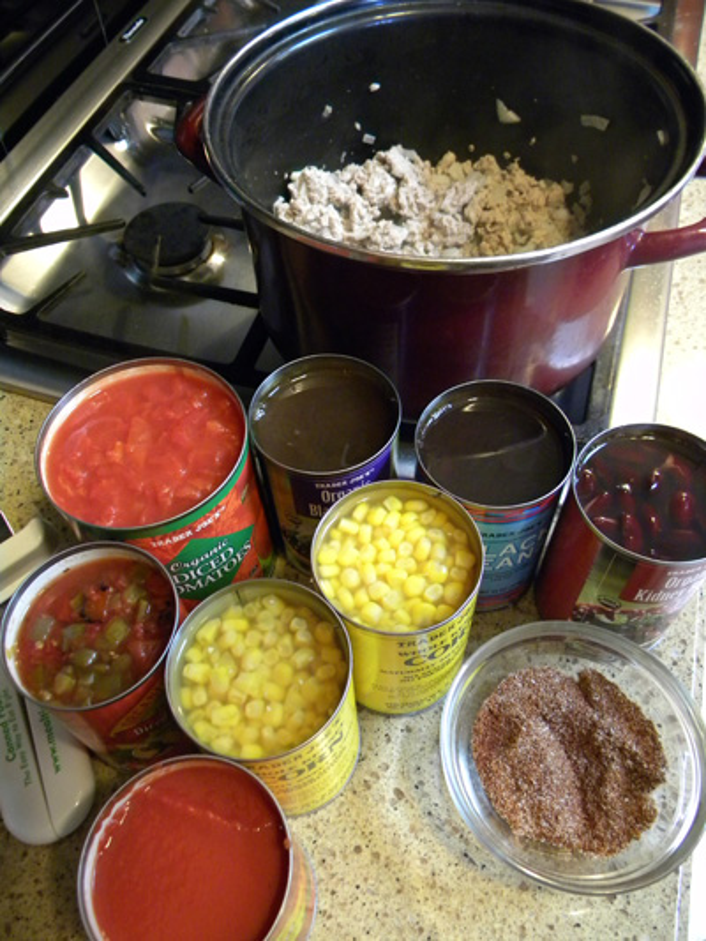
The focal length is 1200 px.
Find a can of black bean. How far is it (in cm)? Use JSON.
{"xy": [320, 440], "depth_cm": 60.1}
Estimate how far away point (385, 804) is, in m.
0.575
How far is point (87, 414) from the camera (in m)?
0.594
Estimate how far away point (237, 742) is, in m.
0.534
